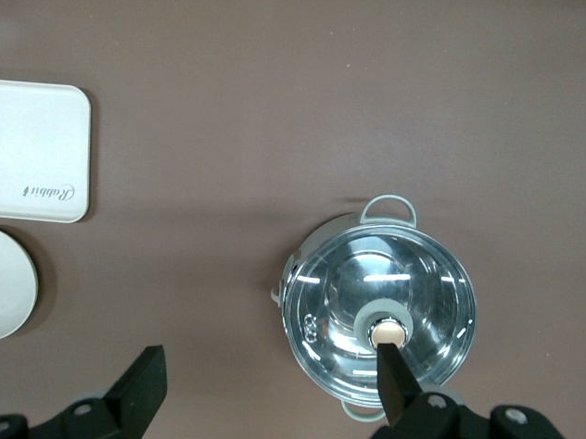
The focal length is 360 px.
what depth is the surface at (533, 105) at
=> 0.542 metres.
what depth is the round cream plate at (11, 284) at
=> 0.610 metres.
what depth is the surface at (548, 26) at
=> 0.529 metres.
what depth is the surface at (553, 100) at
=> 0.540 metres.
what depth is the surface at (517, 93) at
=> 0.542 metres.
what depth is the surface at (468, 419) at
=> 0.101 metres.
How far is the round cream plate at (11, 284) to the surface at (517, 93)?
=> 0.882 metres.
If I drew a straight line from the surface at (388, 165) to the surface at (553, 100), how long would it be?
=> 0.267 metres.
